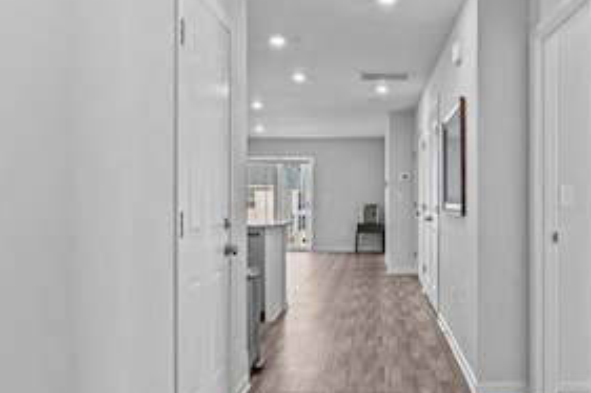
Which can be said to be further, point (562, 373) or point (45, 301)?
point (562, 373)

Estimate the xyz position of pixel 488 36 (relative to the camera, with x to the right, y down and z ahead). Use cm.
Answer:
(117, -97, 426)

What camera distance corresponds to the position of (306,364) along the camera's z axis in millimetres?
5119

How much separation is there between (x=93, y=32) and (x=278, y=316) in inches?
207

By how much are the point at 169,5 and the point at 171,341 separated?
4.27ft

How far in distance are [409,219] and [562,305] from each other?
746 centimetres

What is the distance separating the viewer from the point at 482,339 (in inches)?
166

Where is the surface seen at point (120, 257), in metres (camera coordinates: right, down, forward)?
(-0.53, 0.19, 2.33)

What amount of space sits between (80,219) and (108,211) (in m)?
0.20

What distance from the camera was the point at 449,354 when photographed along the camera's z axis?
17.7 ft

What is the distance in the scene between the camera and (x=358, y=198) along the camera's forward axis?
50.1 feet

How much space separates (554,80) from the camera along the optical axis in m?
3.89

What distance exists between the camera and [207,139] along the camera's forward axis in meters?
3.57

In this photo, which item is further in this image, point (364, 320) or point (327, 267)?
point (327, 267)

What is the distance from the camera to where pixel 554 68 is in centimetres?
389

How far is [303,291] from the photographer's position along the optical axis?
9079mm

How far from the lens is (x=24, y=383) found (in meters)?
1.72

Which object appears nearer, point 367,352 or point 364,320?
point 367,352

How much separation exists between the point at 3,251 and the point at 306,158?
1383cm

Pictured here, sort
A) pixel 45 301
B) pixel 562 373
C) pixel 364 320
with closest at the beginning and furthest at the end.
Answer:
pixel 45 301
pixel 562 373
pixel 364 320

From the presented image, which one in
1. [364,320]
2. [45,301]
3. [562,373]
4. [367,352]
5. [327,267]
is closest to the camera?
[45,301]

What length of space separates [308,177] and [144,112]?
12.9 meters

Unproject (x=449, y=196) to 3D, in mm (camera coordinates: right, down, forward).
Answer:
(1314, 0, 6043)
